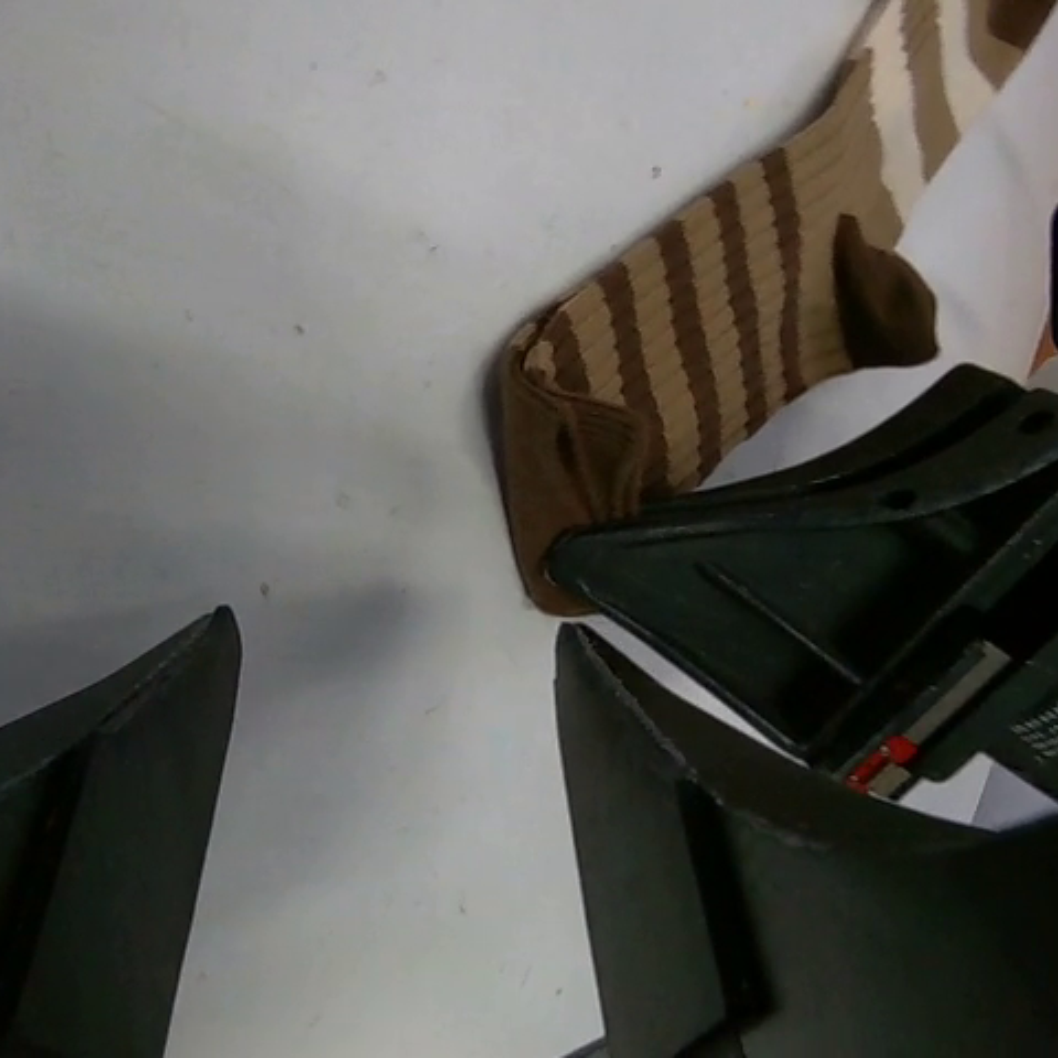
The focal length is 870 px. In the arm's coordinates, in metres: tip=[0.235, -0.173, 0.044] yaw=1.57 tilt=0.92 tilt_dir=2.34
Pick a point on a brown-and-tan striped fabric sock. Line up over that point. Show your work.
Brown-and-tan striped fabric sock: pixel (768, 292)
Spot straight below the gripper: (285, 587)
Gap right in the picture ~ 0.158 m
Gap up in the picture ~ 0.055 m
Picture right, in the arm's axes = (cos(yaw), sin(yaw)) = (cos(1.57), sin(1.57)) = (0.001, 1.000)
Picture up, in the arm's axes = (-sin(yaw), cos(yaw)) = (-1.000, 0.001)
Move = gap right * picture right + gap up * picture up = 0.158 * (0.001, 1.000) + 0.055 * (-1.000, 0.001) = (-0.055, 0.158) m
Goal = tip + move = (0.235, -0.173) + (-0.055, 0.158) = (0.180, -0.015) m
Distance to move = sqrt((-0.055)**2 + 0.158**2) = 0.167 m
Lined up before moving (within 0.02 m)? 0.167 >= 0.02, so no
